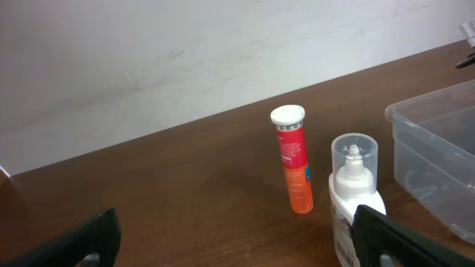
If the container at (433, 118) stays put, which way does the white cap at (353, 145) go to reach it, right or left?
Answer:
right
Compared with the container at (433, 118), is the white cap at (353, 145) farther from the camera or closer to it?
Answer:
closer
